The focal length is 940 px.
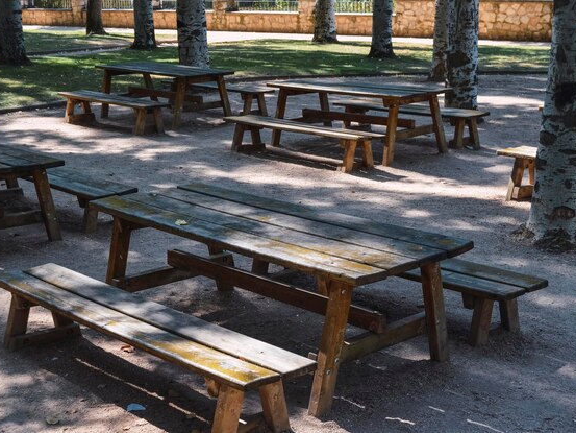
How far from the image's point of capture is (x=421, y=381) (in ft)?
14.5

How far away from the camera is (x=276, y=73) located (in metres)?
16.8

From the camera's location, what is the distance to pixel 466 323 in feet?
17.0

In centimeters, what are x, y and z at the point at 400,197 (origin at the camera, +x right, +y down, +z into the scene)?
(98, -16, 819)

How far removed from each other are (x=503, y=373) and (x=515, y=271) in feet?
3.99

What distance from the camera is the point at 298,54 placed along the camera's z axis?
2116 cm

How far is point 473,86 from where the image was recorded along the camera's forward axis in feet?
39.1

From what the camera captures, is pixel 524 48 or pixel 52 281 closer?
pixel 52 281

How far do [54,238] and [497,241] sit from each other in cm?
320

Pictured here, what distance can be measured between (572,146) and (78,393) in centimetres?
382

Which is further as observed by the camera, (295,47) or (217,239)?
(295,47)

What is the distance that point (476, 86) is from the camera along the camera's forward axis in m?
12.0

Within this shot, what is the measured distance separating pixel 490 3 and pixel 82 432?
81.6ft

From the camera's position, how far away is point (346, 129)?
32.6 ft

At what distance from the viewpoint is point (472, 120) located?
10.3 meters

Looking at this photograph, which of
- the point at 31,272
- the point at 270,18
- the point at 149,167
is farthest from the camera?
the point at 270,18

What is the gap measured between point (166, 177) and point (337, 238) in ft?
15.3

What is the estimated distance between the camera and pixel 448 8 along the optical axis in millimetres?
14964

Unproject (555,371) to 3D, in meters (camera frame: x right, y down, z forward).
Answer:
(1.30, 0.75, 4.58)

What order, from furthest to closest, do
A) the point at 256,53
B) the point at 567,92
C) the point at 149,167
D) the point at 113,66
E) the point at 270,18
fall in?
the point at 270,18
the point at 256,53
the point at 113,66
the point at 149,167
the point at 567,92

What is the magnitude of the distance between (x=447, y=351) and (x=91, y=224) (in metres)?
3.31

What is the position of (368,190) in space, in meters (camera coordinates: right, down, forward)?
(0.72, -0.23, 8.47)

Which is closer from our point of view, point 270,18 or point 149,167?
point 149,167
